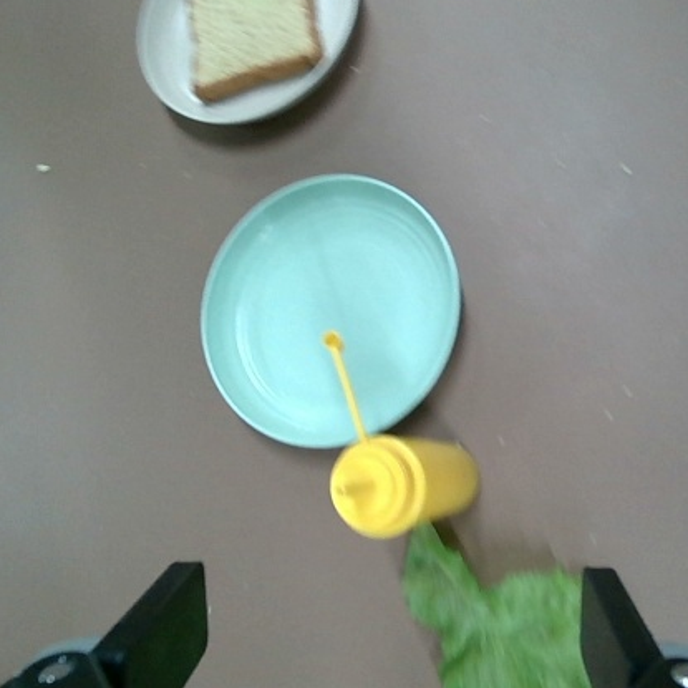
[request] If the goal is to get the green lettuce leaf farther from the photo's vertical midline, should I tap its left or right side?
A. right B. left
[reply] B
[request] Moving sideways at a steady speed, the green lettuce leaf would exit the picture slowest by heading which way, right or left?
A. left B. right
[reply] A
